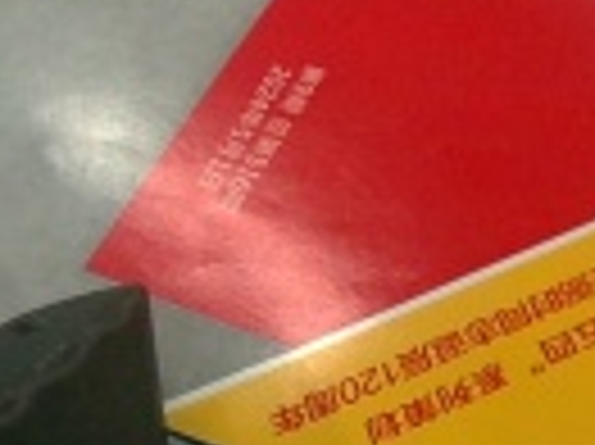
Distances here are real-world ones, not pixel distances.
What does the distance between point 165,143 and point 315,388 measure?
0.122 ft

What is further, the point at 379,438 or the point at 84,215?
the point at 84,215

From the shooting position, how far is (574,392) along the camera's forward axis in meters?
0.097

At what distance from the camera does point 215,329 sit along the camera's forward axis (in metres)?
0.106

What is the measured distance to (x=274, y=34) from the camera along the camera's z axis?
5.09 inches

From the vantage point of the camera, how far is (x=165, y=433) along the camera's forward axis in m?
0.090

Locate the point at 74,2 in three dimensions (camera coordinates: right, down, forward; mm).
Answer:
(-27, -28, 139)

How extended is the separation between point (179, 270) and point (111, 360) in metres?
0.029

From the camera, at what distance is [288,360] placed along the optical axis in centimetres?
10.6

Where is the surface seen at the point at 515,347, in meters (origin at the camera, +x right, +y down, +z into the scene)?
(0.023, 0.013, 0.101)

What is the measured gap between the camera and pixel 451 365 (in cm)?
10.1

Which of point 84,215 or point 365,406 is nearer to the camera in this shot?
point 365,406

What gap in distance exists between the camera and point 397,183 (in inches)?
4.50

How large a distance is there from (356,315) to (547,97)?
0.116ft

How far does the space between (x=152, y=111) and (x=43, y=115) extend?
13mm

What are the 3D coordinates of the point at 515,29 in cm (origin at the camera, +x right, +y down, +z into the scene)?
(2.7, -2.4, 12.2)

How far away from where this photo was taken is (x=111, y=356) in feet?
0.271

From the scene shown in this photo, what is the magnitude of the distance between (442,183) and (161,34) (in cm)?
4.3

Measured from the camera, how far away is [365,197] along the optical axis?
4.50 inches
